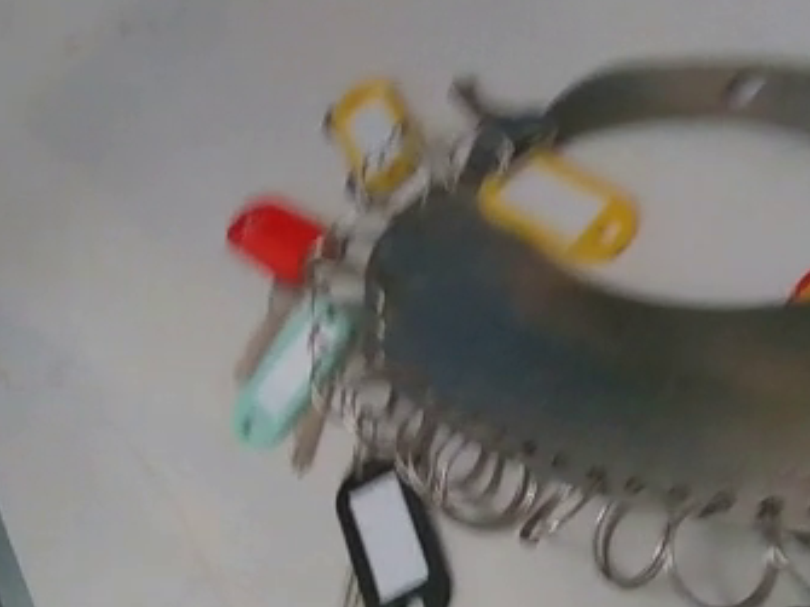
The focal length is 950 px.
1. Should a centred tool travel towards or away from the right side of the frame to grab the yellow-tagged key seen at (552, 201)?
towards
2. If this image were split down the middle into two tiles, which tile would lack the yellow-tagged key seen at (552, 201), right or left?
left
